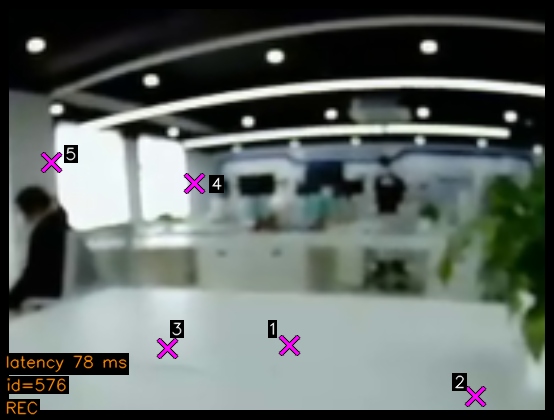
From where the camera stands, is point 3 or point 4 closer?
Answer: point 3
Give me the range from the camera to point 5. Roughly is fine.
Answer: around 380 cm
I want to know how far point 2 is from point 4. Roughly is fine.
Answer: around 520 cm
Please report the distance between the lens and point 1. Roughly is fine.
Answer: around 74 cm
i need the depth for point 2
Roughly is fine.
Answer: around 50 cm
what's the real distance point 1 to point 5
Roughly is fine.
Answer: around 380 cm
